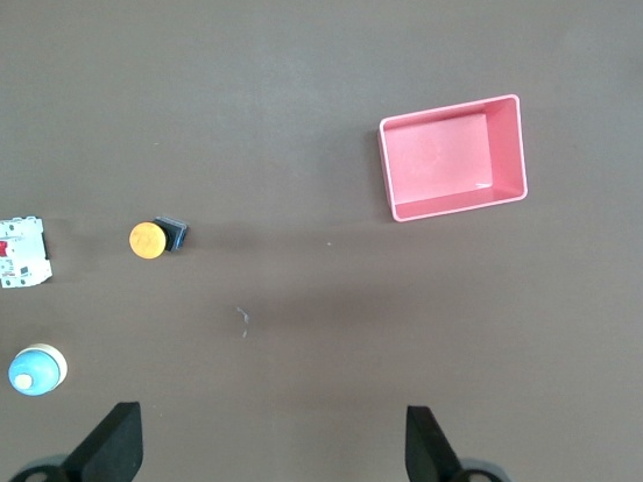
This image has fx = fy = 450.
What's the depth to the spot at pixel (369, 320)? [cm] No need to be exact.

58 centimetres.

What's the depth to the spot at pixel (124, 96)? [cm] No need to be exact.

52 centimetres.

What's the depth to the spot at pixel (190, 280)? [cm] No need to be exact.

56 centimetres.

